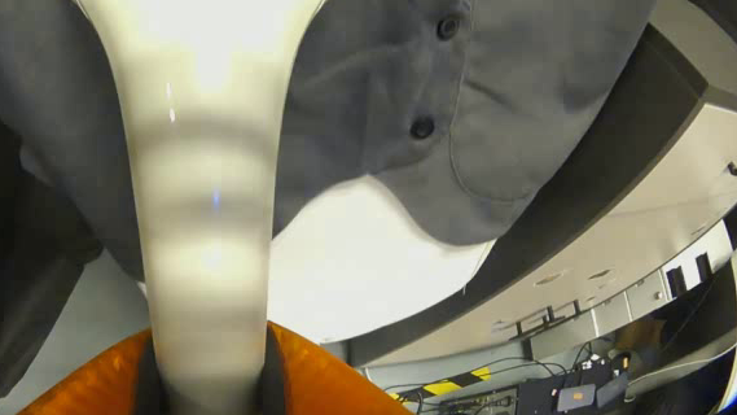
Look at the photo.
Of point (219, 317) and point (451, 16), the camera is closer to point (219, 317).
Of point (109, 86) and the cream-white garment steamer located at (202, 108), the camera is closer to the cream-white garment steamer located at (202, 108).
Of point (191, 162) and point (446, 370), the camera is closer to point (191, 162).
Of point (521, 192) and point (84, 38), the camera is closer to point (84, 38).
Straight-line distance, point (109, 86) to point (451, 16): 0.184 metres.
Straight-line distance, the cream-white garment steamer located at (202, 108) to point (521, 192): 0.304 metres.
The vector from point (191, 162) to point (84, 38) has a length of 0.123 metres.
Point (219, 317) and point (446, 370) sit about 1.497 metres from each other.
